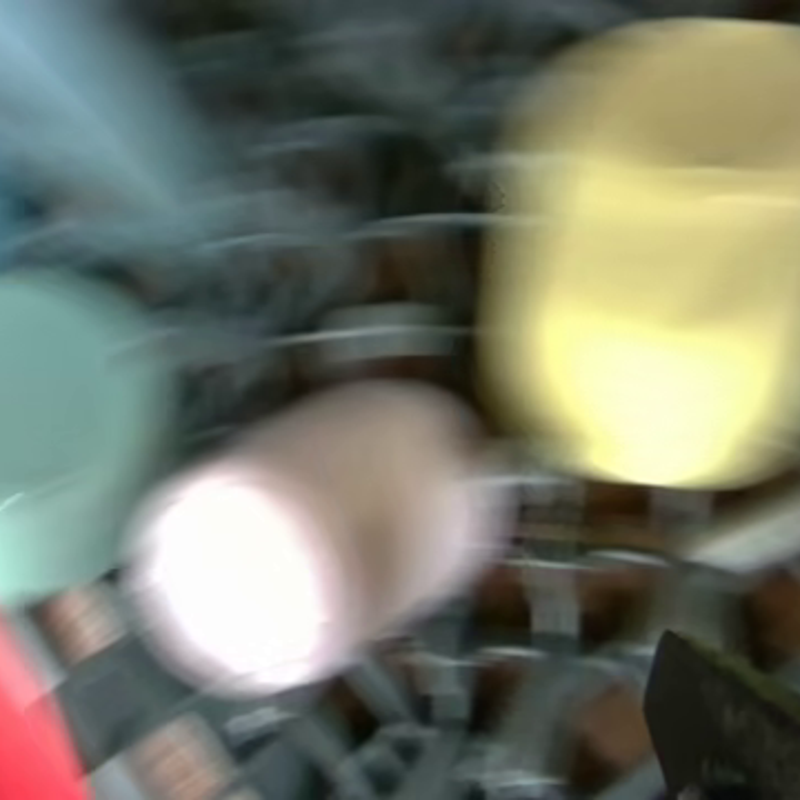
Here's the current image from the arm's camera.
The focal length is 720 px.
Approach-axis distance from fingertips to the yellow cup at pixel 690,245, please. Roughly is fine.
About 10 centimeters along the axis.
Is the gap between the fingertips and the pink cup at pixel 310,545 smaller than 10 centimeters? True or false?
true
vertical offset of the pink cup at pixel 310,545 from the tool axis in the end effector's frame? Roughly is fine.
Move the gripper 3 centimeters down.
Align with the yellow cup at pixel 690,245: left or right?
For the yellow cup at pixel 690,245, it's right.
